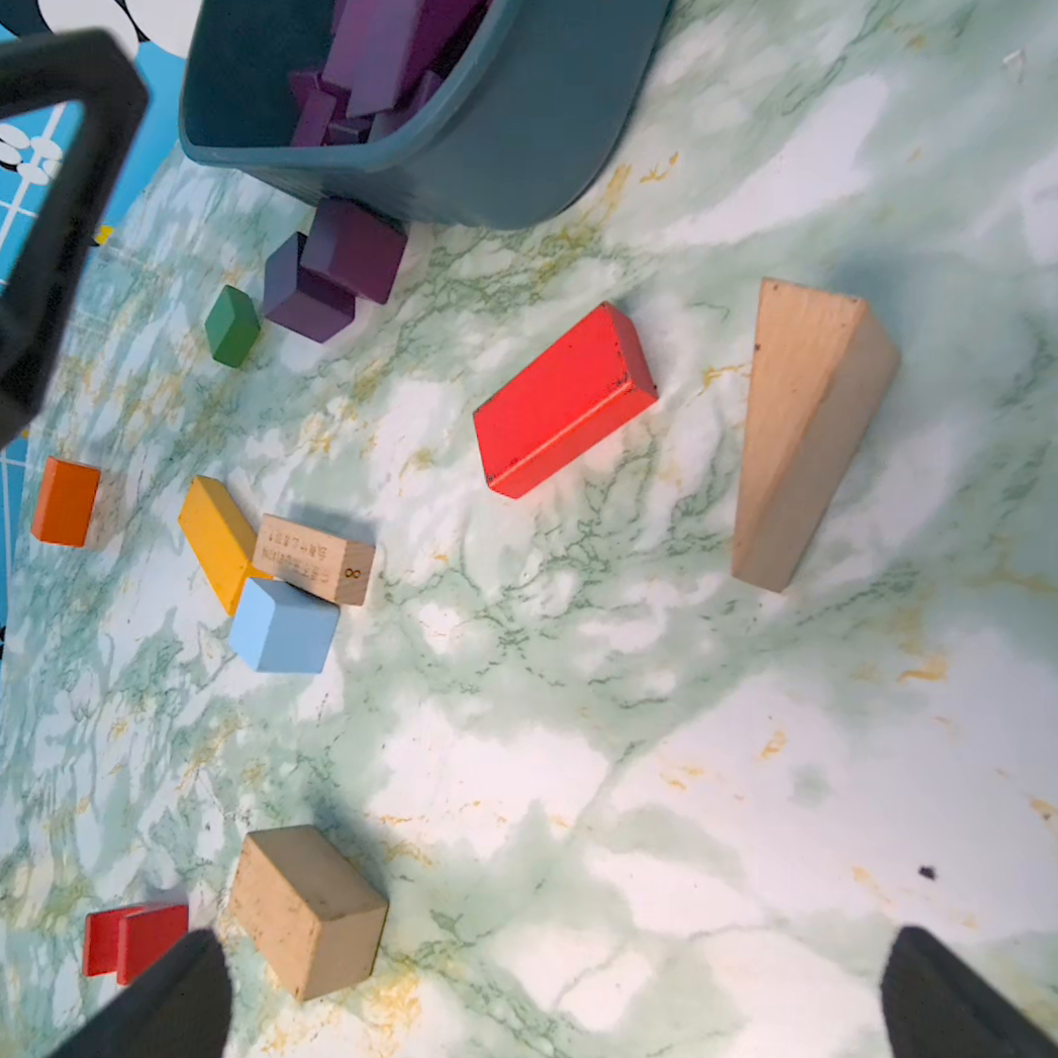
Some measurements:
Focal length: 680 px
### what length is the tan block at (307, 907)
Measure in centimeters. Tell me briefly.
Measured along its longest side, the tan block at (307, 907) is about 6.3 cm.

